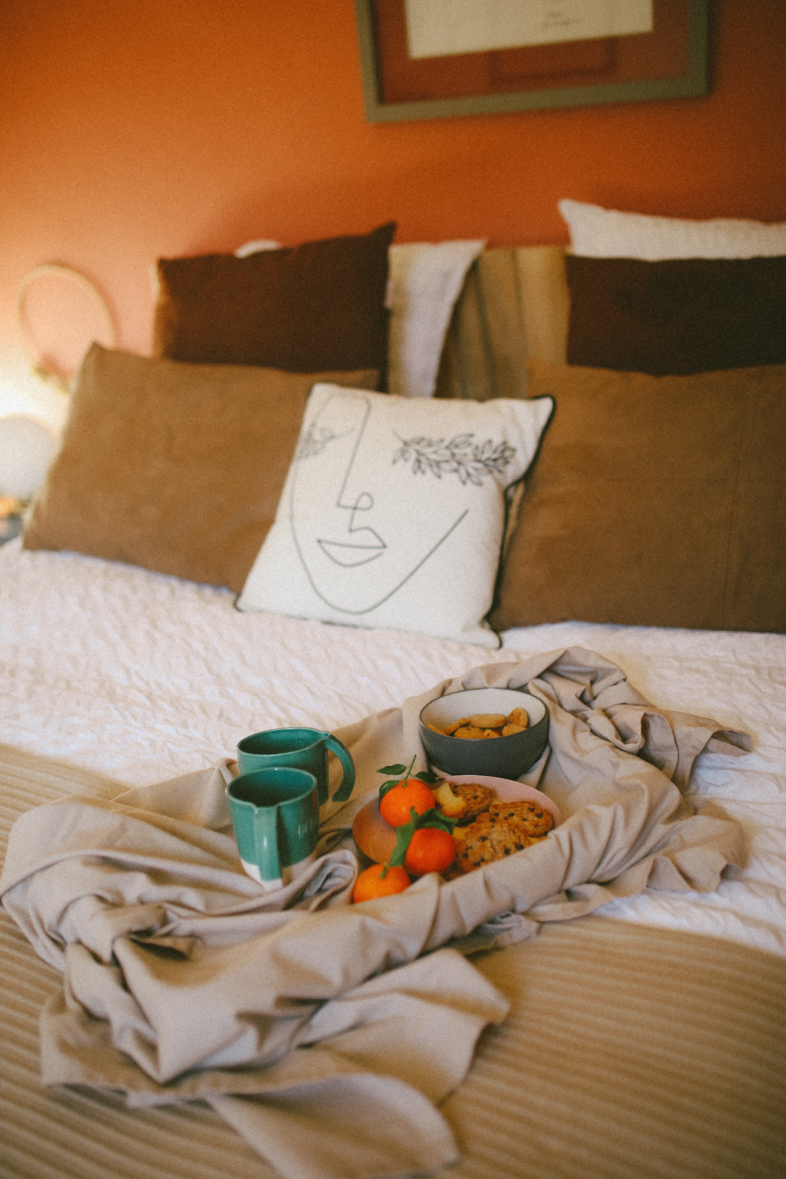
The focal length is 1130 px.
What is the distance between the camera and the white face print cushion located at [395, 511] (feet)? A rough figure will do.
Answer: ~6 ft
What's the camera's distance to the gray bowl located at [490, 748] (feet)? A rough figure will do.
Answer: ~4 ft
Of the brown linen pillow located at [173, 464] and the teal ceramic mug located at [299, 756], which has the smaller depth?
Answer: the teal ceramic mug
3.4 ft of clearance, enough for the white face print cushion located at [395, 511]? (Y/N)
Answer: Y
